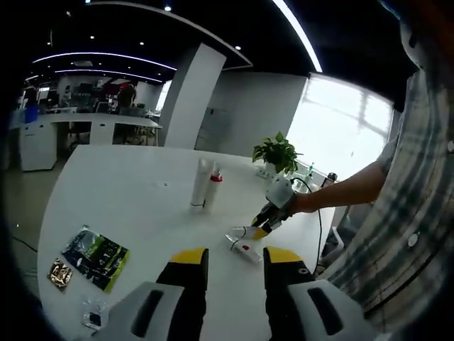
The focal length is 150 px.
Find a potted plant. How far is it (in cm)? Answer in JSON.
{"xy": [277, 152], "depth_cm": 108.2}
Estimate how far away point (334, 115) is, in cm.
195.1
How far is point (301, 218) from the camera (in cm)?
69.1
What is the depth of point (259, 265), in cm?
34.1
